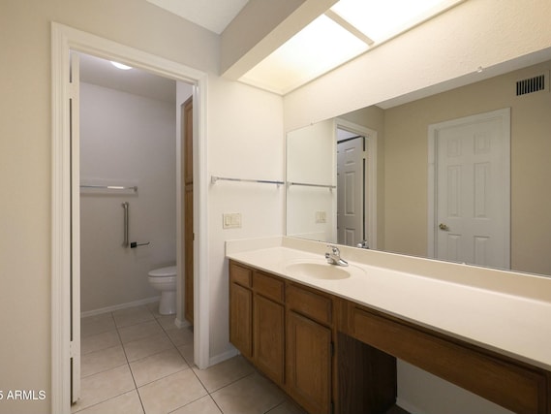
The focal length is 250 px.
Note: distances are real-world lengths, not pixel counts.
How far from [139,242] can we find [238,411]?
7.67 feet

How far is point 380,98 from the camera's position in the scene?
1509 millimetres

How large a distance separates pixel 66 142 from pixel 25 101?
0.77 feet

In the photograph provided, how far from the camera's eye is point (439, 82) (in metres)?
1.24

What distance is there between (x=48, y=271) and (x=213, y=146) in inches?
47.3

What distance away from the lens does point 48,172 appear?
1336mm

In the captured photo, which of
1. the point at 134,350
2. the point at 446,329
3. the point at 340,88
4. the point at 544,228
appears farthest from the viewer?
the point at 134,350

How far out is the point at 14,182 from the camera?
4.15 ft

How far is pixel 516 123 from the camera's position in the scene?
3.33 ft

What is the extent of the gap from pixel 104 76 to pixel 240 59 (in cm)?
185

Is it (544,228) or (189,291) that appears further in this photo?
(189,291)

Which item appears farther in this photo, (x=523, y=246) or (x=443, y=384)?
(x=443, y=384)

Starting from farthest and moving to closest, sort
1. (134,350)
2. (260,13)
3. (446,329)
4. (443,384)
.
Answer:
1. (134,350)
2. (260,13)
3. (443,384)
4. (446,329)

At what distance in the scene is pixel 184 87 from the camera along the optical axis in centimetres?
244

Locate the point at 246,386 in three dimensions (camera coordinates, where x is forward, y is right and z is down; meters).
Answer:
(1.64, -0.19, 1.19)

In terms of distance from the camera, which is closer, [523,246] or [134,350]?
[523,246]

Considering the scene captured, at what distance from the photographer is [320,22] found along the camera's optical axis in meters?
1.52

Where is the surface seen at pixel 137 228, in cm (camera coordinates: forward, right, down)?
(310, -169, 26)

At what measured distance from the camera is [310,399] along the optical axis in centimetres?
124

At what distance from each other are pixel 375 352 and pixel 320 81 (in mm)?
1885

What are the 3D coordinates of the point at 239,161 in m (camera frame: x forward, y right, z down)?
(2.00, -0.28, -0.37)

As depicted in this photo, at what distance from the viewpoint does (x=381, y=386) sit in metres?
1.33

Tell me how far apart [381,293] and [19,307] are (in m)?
1.75
